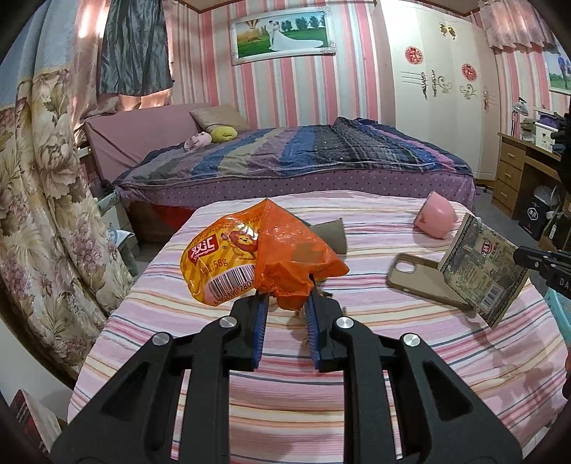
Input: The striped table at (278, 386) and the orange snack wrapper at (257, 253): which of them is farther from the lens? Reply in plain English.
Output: The striped table is the farther one.
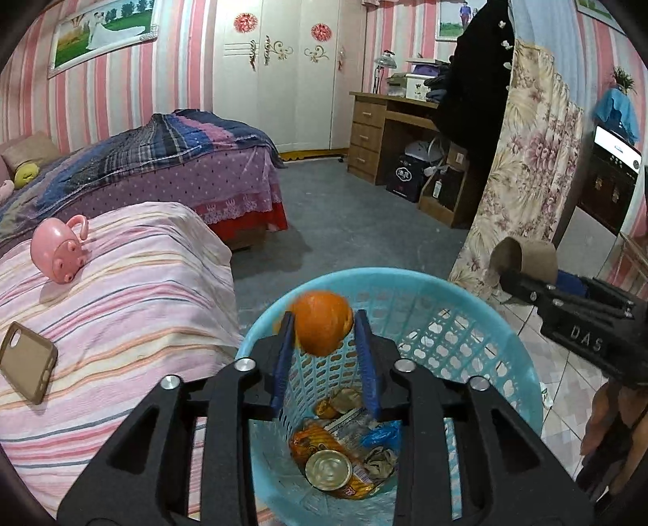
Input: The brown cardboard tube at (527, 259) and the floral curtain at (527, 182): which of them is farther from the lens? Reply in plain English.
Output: The floral curtain is the farther one.
